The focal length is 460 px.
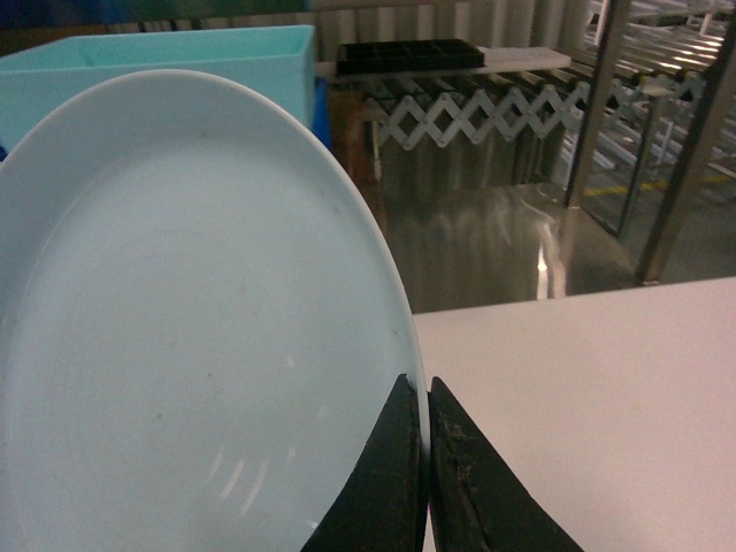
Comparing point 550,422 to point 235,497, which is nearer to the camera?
point 235,497

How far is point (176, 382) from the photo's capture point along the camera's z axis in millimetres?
133

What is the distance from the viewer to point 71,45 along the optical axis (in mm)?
593

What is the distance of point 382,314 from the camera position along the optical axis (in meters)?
0.100

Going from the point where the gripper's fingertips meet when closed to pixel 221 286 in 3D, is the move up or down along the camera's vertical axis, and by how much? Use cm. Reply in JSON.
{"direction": "up", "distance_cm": 2.3}

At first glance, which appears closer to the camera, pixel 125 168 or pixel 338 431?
pixel 338 431

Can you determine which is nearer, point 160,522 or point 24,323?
point 160,522

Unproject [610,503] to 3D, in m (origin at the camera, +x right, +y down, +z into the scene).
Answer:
(0.200, 0.184, 0.391)

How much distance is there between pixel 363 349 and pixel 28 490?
12.3 cm

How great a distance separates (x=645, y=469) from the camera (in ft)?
1.357

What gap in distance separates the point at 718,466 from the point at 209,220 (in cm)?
48.6

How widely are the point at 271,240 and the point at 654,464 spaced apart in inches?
17.39

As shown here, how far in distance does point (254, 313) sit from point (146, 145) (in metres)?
0.063

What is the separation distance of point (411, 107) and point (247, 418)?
51.02 inches

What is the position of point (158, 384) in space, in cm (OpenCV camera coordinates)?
(-6.3, 2.9, 13.6)

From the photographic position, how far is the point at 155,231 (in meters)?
0.141

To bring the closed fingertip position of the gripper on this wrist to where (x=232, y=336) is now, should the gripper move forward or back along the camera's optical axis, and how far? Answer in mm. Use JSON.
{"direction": "forward", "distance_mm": 26}

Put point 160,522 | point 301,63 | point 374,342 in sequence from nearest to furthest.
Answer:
point 374,342 < point 160,522 < point 301,63

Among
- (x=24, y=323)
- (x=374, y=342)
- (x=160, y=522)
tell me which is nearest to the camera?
(x=374, y=342)

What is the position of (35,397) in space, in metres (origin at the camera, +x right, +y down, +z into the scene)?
(-0.111, 0.036, 0.151)

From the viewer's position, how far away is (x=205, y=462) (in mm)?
126

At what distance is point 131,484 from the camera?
13.3 centimetres

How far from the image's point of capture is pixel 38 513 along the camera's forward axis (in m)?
0.140

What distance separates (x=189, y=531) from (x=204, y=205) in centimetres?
8.9

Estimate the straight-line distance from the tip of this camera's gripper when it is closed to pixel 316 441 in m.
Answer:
0.031

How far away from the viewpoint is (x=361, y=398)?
0.340 feet

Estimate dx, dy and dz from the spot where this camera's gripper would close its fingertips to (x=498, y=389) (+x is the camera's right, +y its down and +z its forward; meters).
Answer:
(0.123, 0.086, 0.392)
